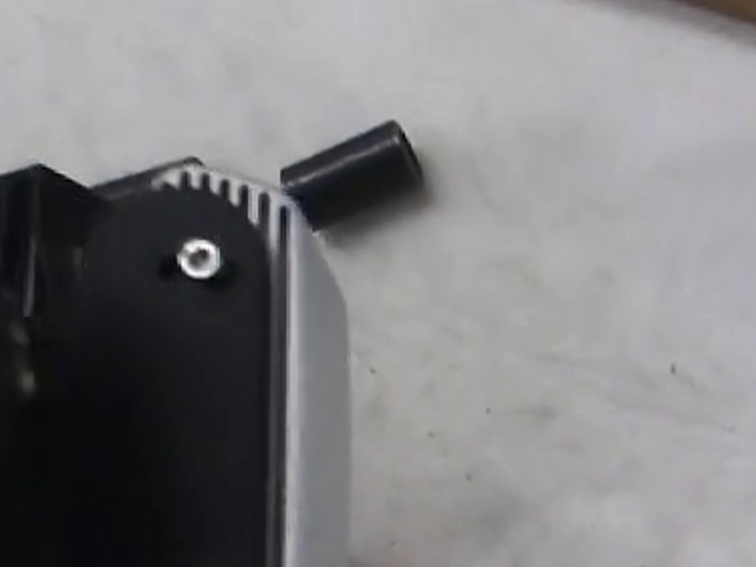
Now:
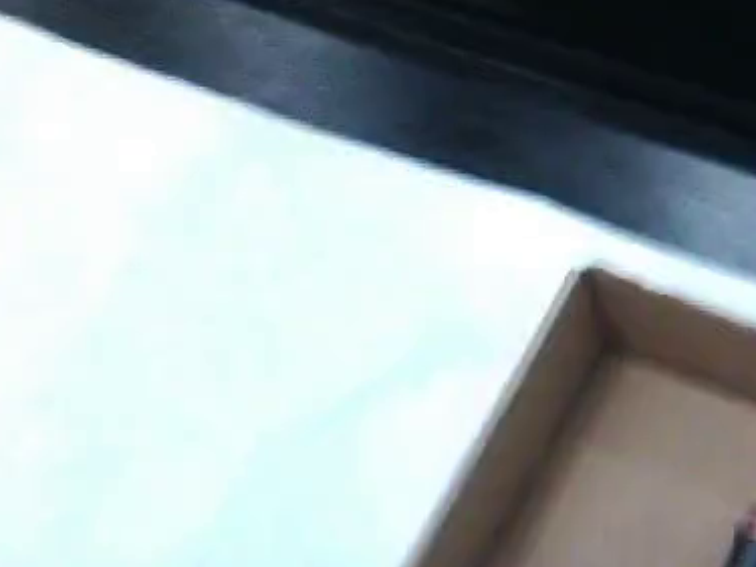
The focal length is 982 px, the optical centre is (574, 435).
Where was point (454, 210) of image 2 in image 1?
out of view
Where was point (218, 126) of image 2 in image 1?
out of view
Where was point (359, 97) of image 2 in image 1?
out of view
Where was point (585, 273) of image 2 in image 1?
out of view
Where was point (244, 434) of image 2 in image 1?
out of view
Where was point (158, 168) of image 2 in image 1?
out of view
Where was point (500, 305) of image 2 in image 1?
out of view
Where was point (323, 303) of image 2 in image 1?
out of view
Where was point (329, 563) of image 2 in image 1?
out of view
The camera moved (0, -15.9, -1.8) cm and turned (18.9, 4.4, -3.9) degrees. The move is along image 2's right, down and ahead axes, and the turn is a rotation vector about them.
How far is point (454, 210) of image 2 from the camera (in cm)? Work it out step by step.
In image 1: out of view, so can't triangulate
Estimated depth ≈ 41.1 cm
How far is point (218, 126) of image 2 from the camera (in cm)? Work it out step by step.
In image 1: out of view, so can't triangulate
Estimated depth ≈ 43.9 cm
